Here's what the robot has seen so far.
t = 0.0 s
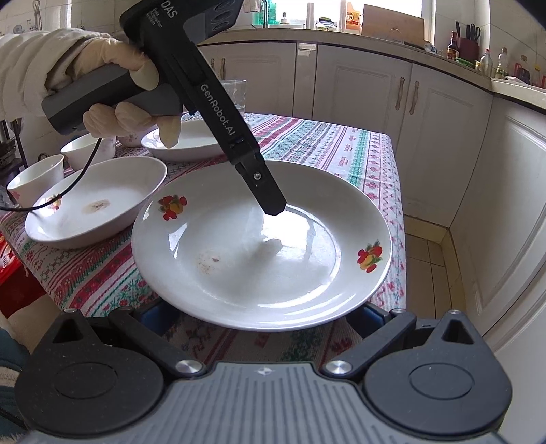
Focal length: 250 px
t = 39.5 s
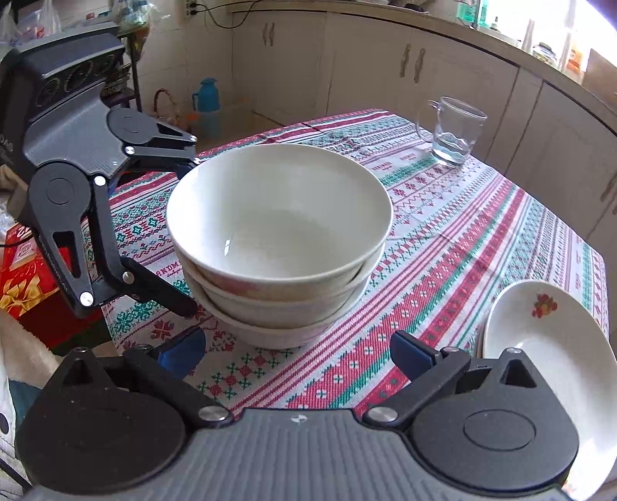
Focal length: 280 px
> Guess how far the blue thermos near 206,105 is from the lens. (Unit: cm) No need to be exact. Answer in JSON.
{"estimate_cm": 140}
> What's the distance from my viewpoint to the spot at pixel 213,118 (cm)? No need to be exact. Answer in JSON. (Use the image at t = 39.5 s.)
{"estimate_cm": 144}
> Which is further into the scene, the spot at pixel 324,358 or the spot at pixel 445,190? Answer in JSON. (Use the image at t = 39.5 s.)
{"estimate": "spot at pixel 445,190"}
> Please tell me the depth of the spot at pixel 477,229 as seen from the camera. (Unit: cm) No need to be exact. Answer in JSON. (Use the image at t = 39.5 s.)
{"estimate_cm": 29}
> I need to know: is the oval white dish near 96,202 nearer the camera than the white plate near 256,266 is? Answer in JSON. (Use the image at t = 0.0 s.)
{"estimate": false}
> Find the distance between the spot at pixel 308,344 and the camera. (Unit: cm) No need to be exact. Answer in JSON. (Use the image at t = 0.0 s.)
{"estimate_cm": 14}
